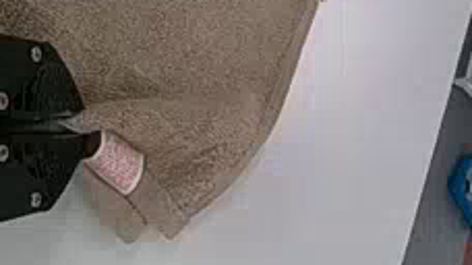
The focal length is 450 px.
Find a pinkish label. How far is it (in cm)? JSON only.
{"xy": [114, 162], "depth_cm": 19.2}
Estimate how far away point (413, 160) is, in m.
0.34
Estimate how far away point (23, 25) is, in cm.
18.6
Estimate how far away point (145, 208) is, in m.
0.21
